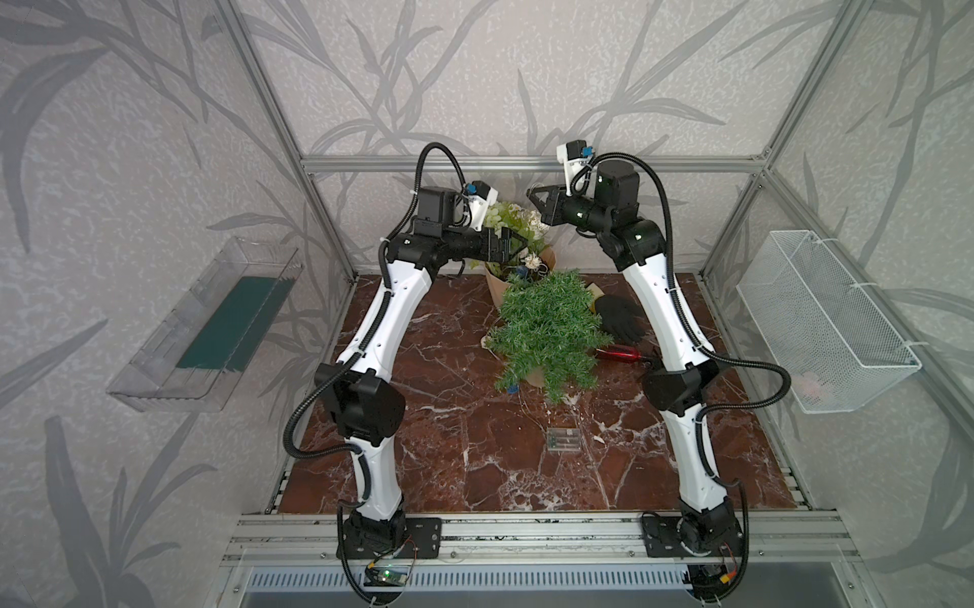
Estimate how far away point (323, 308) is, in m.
1.118
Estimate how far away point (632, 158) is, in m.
0.652
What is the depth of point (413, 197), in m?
0.619
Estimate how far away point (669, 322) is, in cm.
56.8
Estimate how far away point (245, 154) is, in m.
0.798
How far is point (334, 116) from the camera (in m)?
0.886
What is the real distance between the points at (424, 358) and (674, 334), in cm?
68.1
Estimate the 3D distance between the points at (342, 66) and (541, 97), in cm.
44.1
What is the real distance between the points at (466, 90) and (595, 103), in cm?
29.9
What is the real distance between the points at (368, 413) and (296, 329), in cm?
62.3
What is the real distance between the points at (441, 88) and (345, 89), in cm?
21.6
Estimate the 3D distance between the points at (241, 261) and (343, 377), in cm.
46.2
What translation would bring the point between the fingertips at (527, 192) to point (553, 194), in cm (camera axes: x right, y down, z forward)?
4.2, 3.1, -9.3
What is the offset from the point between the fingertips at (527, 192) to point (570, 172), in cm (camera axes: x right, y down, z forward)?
7.3, -1.3, -8.1
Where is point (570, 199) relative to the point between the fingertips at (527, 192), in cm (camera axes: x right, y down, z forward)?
7.4, 3.6, -7.7
